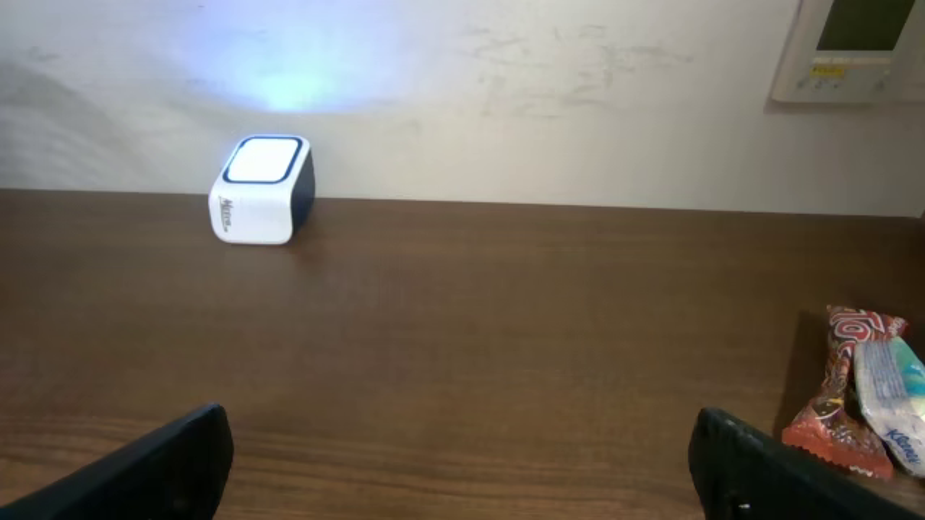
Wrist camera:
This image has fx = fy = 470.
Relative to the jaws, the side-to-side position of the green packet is 259 mm right.
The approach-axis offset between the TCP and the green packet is 159 mm.
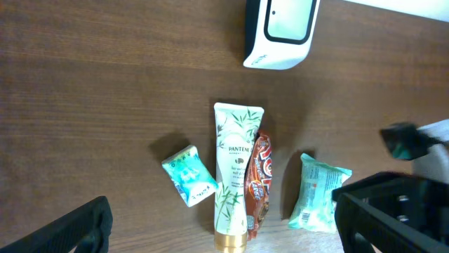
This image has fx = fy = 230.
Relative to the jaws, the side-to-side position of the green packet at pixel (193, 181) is 42 mm left.
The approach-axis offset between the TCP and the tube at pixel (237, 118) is 240 mm.
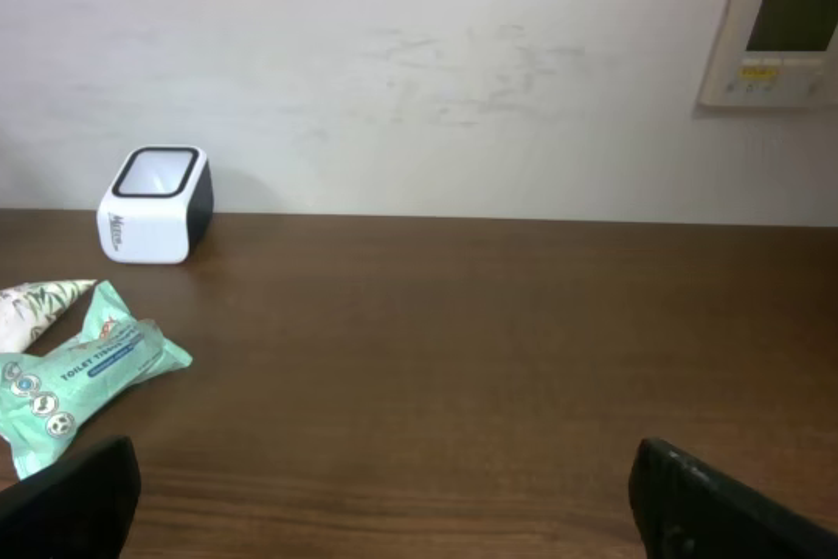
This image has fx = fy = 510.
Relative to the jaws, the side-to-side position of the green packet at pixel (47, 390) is 196 mm left.
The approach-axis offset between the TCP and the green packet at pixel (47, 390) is 165 mm.
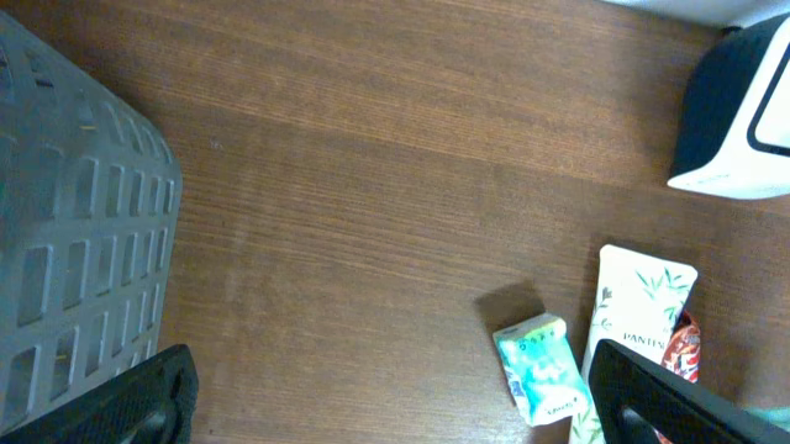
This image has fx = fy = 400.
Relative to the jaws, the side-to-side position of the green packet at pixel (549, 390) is 115 mm right.
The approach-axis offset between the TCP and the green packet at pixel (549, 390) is 141 mm.
